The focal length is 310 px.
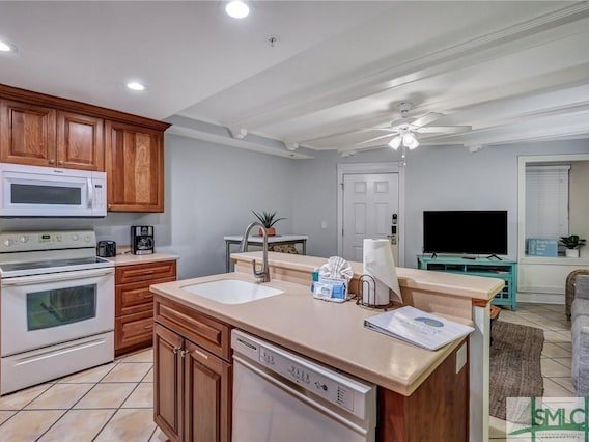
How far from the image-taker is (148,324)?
288cm

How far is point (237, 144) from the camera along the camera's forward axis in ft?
14.1

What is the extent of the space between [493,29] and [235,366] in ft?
7.63

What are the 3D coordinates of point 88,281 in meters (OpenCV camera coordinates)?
(-1.67, 0.49, 2.46)

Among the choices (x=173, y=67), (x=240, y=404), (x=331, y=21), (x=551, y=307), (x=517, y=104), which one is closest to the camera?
(x=240, y=404)

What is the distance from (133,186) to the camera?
9.96 feet

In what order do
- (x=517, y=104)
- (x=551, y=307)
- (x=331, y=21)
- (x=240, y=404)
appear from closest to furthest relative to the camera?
(x=240, y=404)
(x=331, y=21)
(x=517, y=104)
(x=551, y=307)

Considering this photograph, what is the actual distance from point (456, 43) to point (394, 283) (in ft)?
5.47

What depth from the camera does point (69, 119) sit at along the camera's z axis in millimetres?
2601

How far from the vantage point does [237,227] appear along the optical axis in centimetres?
451

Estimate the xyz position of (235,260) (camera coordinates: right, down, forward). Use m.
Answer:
(-0.43, 0.29, 2.25)

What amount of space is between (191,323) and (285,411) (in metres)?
0.63

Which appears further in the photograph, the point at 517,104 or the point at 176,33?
the point at 517,104

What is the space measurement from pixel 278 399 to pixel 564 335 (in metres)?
3.79

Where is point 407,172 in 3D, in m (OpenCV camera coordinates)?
(1.74, -0.75, 4.94)

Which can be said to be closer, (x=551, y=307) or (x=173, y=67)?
(x=173, y=67)

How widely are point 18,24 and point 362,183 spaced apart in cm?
439

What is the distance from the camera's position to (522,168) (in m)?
4.55

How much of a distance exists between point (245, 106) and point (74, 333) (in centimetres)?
257

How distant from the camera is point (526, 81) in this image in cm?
264

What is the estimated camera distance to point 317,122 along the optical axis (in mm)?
3823

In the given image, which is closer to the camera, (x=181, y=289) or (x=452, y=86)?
(x=181, y=289)

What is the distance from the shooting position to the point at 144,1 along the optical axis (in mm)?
1428
